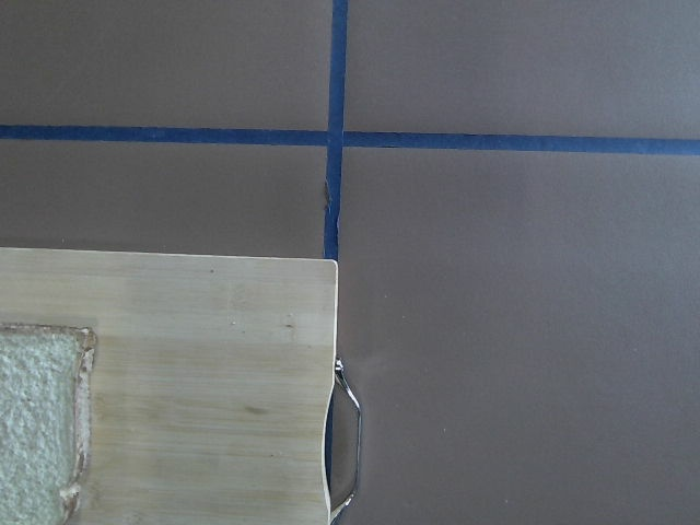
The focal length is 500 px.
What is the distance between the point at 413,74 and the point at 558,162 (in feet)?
0.36

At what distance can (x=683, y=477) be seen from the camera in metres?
0.33

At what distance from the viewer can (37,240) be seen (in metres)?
0.34

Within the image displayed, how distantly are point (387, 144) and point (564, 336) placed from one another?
0.17m

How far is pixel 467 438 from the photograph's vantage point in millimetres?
333

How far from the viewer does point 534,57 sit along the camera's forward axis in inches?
13.05

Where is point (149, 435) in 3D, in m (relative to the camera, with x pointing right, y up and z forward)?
(-0.128, -0.112, 0.321)

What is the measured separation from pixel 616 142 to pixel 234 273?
0.26 m

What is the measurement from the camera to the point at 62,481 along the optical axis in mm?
321

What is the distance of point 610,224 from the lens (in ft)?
1.08

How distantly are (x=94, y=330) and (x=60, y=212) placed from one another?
0.09 metres

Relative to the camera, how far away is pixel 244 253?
336 millimetres

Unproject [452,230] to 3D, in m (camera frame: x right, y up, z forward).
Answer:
(0.067, 0.020, 0.333)

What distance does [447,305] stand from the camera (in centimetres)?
33.3

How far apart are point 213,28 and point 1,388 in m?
0.27

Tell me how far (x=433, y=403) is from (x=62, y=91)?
1.071 ft

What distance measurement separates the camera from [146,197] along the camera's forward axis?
33.9 cm

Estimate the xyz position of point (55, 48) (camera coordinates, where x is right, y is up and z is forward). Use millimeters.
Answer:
(-201, 145, 342)
